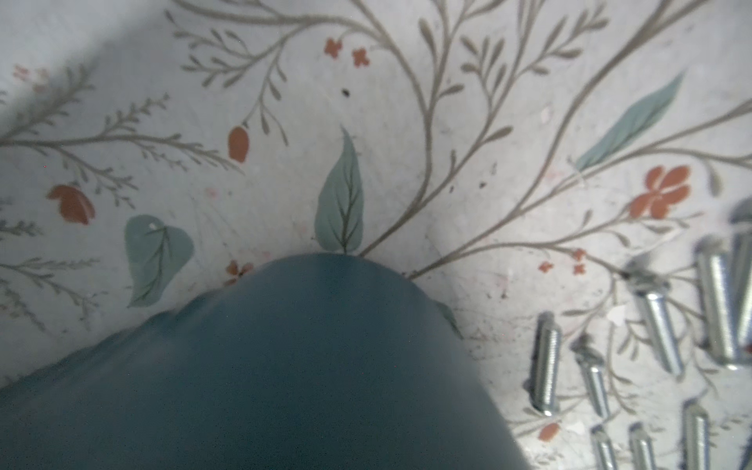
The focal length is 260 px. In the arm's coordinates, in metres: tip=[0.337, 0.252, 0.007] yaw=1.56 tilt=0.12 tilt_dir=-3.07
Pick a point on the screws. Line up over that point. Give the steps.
Screws: at (658, 326)
Spot straight below the gripper: (368, 374)
Error right in the picture ≈ 0.094 m
Error up in the picture ≈ 0.025 m
Picture right, in the arm's axes = (cos(yaw), sin(yaw)) = (cos(1.56), sin(1.56)) = (0.011, 1.000)
Picture up, in the arm's axes = (-sin(yaw), cos(yaw)) = (-1.000, 0.011)
Move = error right × picture right + error up × picture up = 0.094 × (0.011, 1.000) + 0.025 × (-1.000, 0.011) = (-0.024, 0.094) m
New position = tip + move = (0.337, 0.252) + (-0.024, 0.094) = (0.313, 0.346) m
Distance to move = √((-0.024)² + 0.094²) = 0.097 m
Lined up before moving (within 0.02 m)? 0.097 ≥ 0.02, so no
